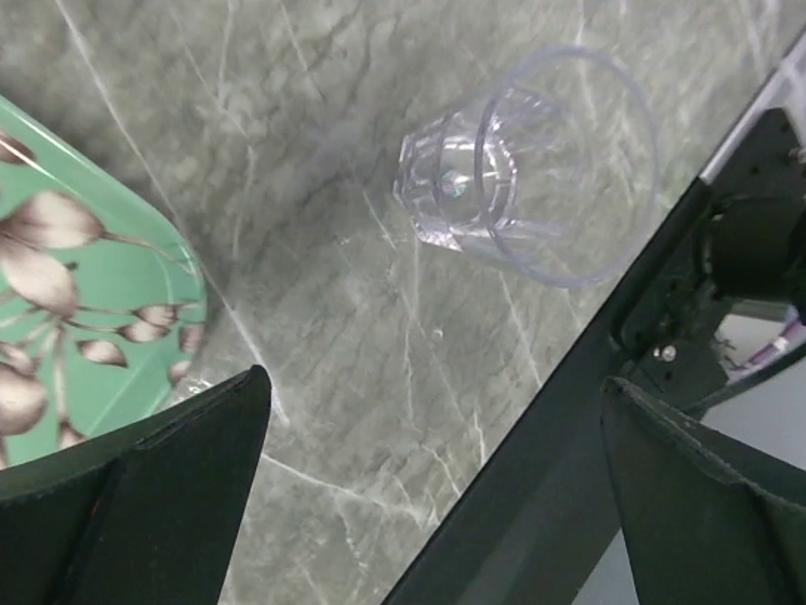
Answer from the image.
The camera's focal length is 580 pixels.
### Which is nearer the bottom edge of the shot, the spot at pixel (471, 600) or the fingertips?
the spot at pixel (471, 600)

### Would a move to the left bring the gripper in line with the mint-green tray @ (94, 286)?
yep

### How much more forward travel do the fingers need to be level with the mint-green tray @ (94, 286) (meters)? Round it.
~0.06 m

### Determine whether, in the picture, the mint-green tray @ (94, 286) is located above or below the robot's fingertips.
above

